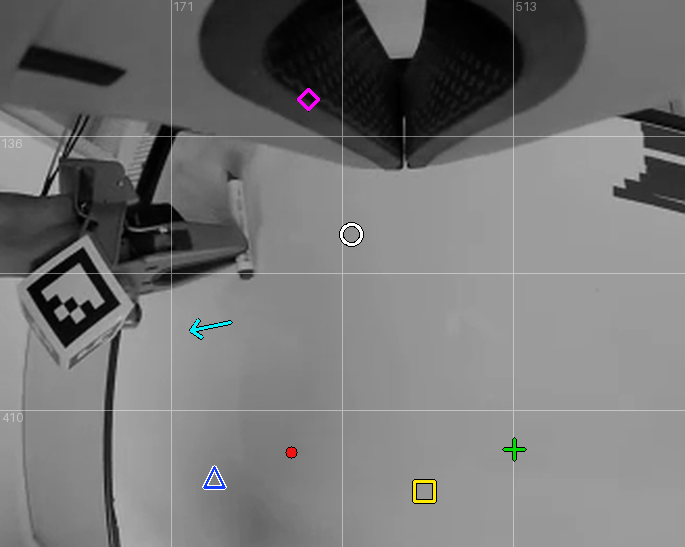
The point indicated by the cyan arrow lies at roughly 35 cm from the camera.
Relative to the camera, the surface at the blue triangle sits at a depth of 30 cm.
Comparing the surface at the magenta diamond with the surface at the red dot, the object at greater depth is the surface at the red dot.
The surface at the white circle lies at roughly 30 cm from the camera.
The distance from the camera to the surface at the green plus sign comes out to 19 cm.
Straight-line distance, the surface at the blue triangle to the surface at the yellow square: 23 cm.
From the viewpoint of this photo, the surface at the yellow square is 21 cm away.
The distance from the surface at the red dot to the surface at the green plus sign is 20 cm.
